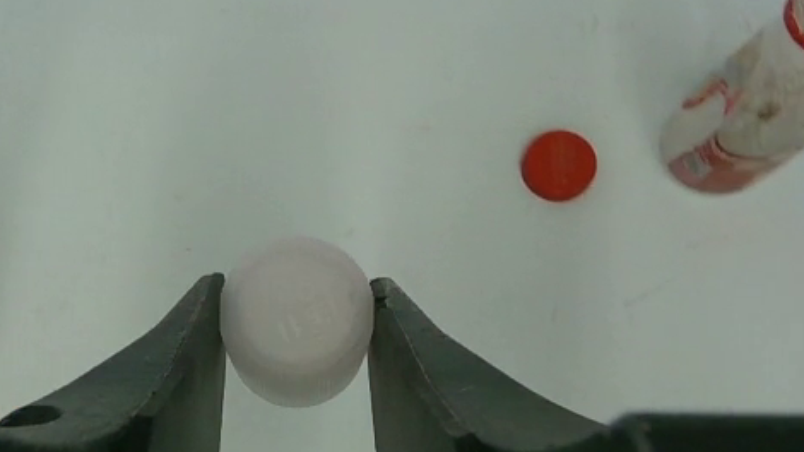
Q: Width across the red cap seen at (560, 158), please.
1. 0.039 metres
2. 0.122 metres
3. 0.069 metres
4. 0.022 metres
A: 1. 0.039 metres
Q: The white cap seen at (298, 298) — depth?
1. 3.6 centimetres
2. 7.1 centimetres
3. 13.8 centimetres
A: 3. 13.8 centimetres
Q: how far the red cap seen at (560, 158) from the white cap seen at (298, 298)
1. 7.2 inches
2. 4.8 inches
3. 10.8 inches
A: 3. 10.8 inches
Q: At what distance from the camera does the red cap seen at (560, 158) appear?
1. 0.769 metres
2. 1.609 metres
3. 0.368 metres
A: 3. 0.368 metres
